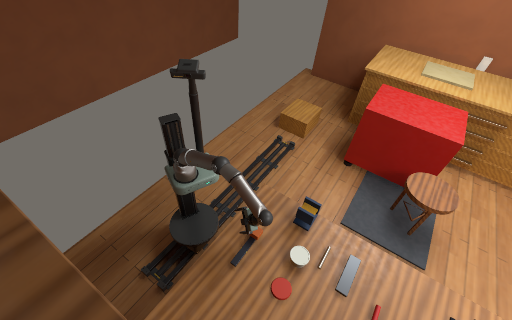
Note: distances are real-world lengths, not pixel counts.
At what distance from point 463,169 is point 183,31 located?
4786 millimetres

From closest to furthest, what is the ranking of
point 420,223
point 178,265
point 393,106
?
point 178,265, point 420,223, point 393,106

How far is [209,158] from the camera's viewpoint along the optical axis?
137.0 centimetres

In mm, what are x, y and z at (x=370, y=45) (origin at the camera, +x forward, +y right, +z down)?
(4008, 1786, -1786)

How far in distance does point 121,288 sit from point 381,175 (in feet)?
9.22

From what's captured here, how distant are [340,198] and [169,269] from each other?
184.8cm

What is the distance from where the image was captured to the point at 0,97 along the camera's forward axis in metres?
2.88

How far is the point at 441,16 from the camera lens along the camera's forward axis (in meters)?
3.35

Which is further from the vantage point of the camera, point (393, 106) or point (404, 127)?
point (393, 106)

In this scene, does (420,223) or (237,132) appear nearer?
(420,223)

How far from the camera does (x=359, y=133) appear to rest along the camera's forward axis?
2825mm

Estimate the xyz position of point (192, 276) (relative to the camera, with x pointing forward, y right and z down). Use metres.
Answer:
(1.273, -0.315, 0.577)

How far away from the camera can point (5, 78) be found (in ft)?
9.34

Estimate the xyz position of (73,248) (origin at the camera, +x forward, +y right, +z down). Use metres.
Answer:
(2.236, -1.588, 0.770)

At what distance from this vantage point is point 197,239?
83.27 inches

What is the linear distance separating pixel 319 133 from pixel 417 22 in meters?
2.01

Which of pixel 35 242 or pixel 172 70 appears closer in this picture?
pixel 35 242

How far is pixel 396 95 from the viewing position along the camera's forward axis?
285.1cm

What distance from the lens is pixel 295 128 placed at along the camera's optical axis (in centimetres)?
347.4

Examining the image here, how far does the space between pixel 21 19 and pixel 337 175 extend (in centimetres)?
387.2

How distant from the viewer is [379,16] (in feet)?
12.24

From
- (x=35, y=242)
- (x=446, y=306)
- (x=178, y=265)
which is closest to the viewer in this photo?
(x=35, y=242)

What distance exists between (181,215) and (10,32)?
271.4 centimetres
